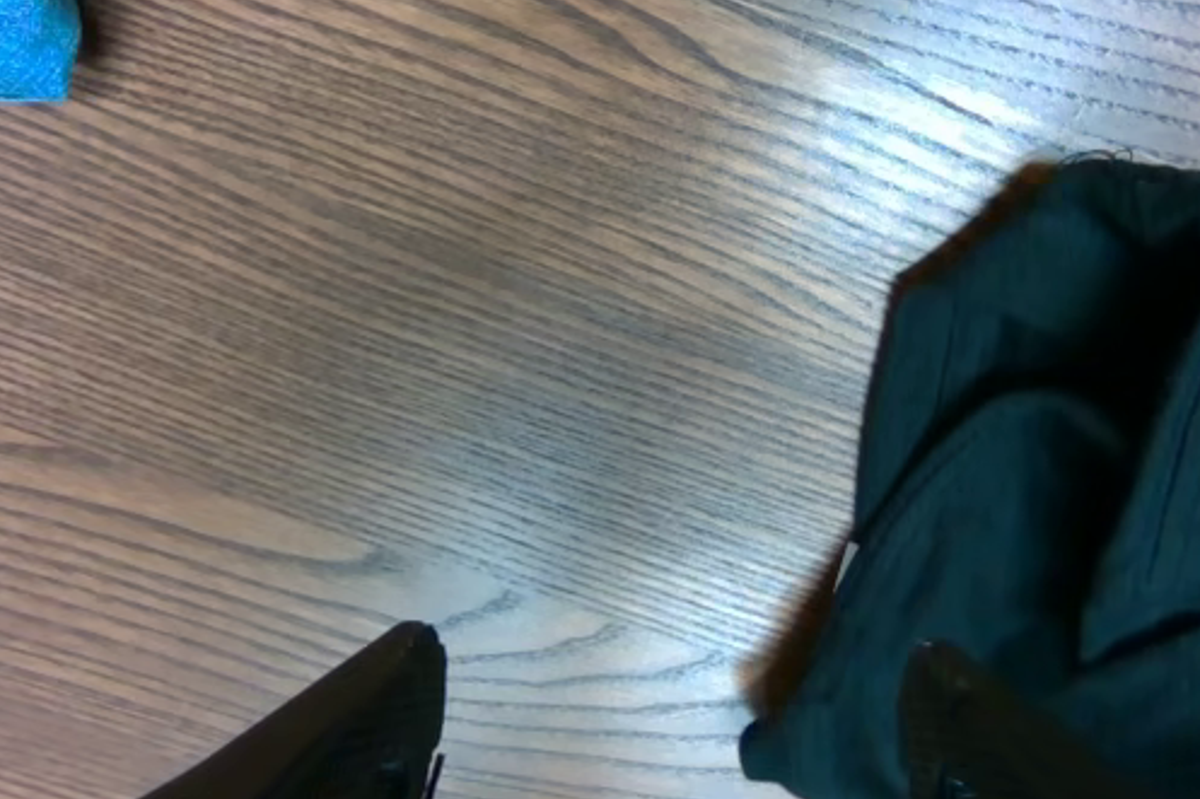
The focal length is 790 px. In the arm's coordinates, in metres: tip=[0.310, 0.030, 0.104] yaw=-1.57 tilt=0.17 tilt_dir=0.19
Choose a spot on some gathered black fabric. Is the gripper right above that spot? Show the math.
Gathered black fabric: pixel (1150, 510)
Where the gripper would land: (688, 393)
Offset right in the image ≈ 0.110 m
Offset up in the image ≈ -0.019 m
Image right, in the arm's axes = (cos(yaw), sin(yaw)) = (cos(-1.57), sin(-1.57)) = (0.001, -1.000)
Image up, in the arm's axes = (-sin(yaw), cos(yaw)) = (1.000, 0.001)
Move = offset right × image right + offset up × image up = 0.110 × (0.001, -1.000) + (-0.019) × (1.000, 0.001) = (-0.019, -0.110) m
New position = tip + move = (0.310, 0.030) + (-0.019, -0.110) = (0.291, -0.080) m
Length of the move = √((-0.019)² + (-0.110)²) = 0.112 m
Lined up (within 0.02 m)? 0.112 ≥ 0.02, so no
